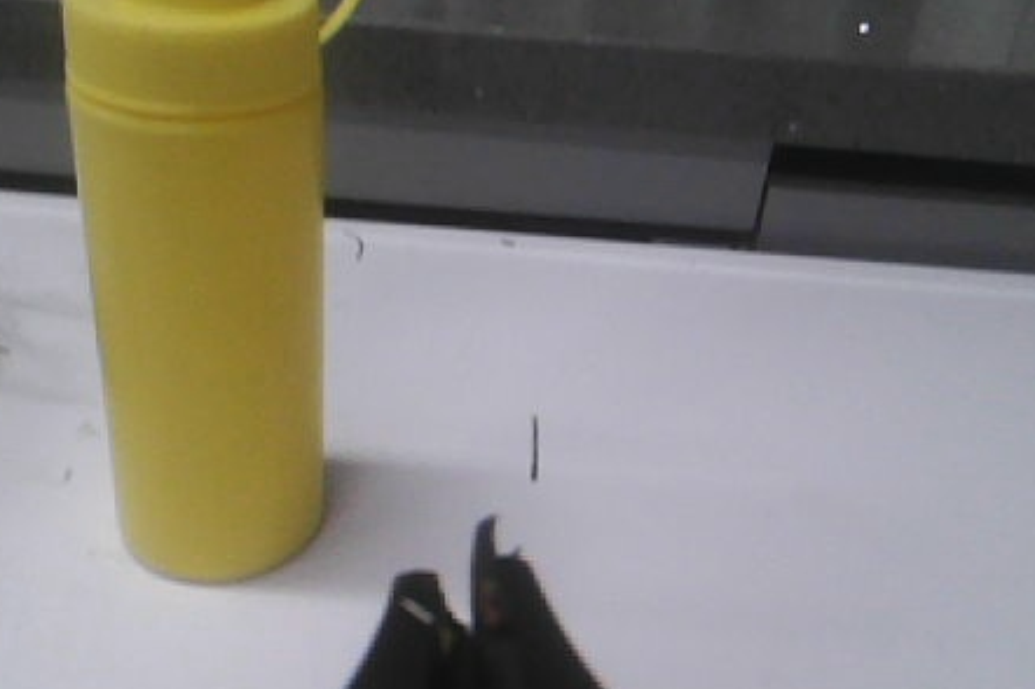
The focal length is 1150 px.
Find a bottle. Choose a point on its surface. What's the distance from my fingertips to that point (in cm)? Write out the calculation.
Where the fingertips would meet: pixel (474, 657), depth: about 11.7 cm
Bottle: pixel (195, 52), depth: about 25.8 cm
Forward = object depth - fingertip depth = 25.8 - 11.7 = 14.1 cm
Right of the fingertips: about -5.8 cm
Down from the fingertips: about -9.6 cm
Distance = sqrt(forward^2 + right^2 + down^2) = sqrt(14.1^2 + (-5.8)^2 + (-9.6)^2) = 18.0 cm
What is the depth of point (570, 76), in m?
0.50
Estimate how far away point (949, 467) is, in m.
0.41
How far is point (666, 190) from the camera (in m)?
0.53
